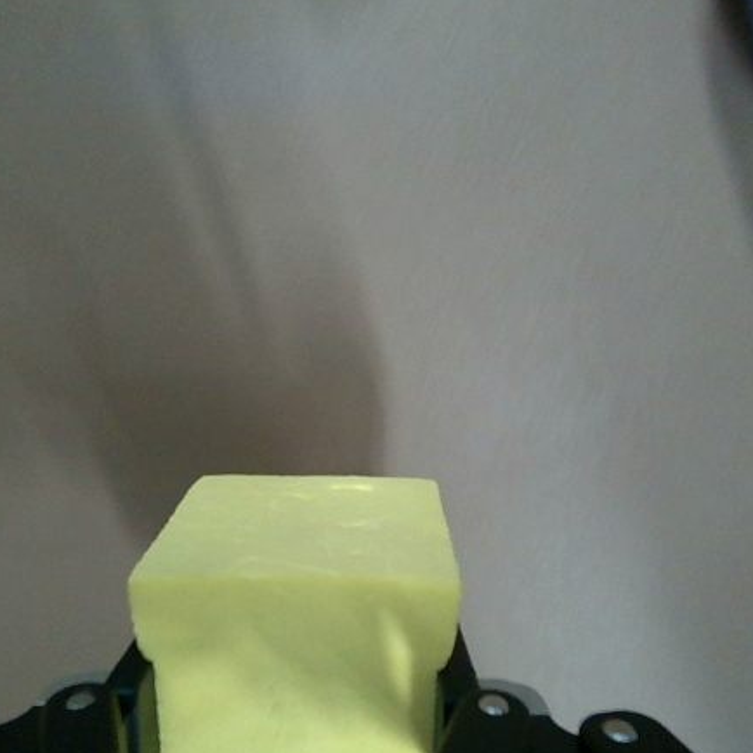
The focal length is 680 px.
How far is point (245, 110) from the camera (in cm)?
18.3
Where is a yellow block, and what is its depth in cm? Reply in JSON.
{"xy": [297, 599], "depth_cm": 12.3}
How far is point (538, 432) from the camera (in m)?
0.209
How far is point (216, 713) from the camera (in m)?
0.129
